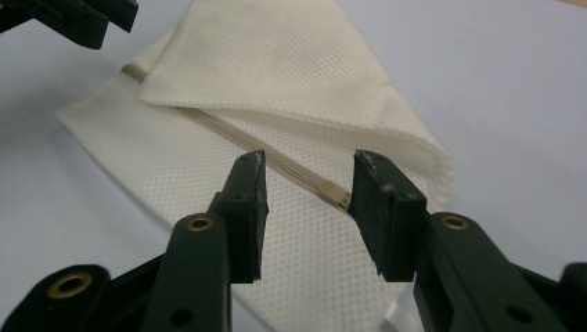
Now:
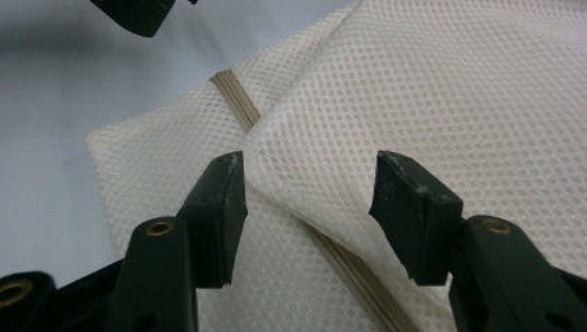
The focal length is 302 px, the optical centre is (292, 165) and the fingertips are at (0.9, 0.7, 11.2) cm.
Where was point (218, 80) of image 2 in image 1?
[126, 70]
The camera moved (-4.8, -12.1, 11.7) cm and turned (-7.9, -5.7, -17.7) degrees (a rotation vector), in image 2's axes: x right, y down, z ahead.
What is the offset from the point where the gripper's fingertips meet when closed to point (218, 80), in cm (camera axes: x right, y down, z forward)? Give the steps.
Match in image 1: (126, 70)
Lens distortion: small
With the camera's turn undone = (126, 70) rotated by (7.9, 5.7, 17.7) degrees = (197, -16)
Disparity in y = -16 - 80 = -96 px
Pixels from centre = -16 - 165 = -181 px
Depth = (focal length · move down - pixels from centre · move ahead) / disparity = (302 · (-12.1) - (-181) · 11.7) / (-96) = (-3654.2 - (-2117.7)) / (-96) = -1536.5 / (-96) = 16.0 cm
Right of the camera = (x - centre x) · depth / focal length = (218 - 292) · 16.0 / 302 = -3.9 cm
Down from the camera = (y - centre y) · depth / focal length = (80 - 165) · 16.0 / 302 = -4.5 cm
From the fingertips = (right, down, depth) - fingertips = (-3.9, -4.5, 16.0) - (0.9, 0.7, 11.2) = (-4.8, -5.2, 4.8) cm
Between the fingers? no
